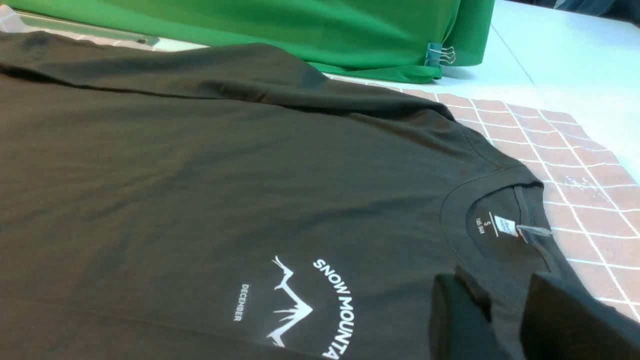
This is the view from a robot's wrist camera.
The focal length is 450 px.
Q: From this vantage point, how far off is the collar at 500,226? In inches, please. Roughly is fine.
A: Approximately 16in.
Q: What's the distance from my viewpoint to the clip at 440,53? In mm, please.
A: Approximately 646mm.
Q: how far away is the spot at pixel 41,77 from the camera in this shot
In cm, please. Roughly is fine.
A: Approximately 49cm.
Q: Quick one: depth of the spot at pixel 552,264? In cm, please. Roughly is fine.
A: Approximately 36cm.
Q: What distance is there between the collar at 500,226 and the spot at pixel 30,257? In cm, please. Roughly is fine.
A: Approximately 36cm.
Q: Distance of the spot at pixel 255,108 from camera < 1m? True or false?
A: True.
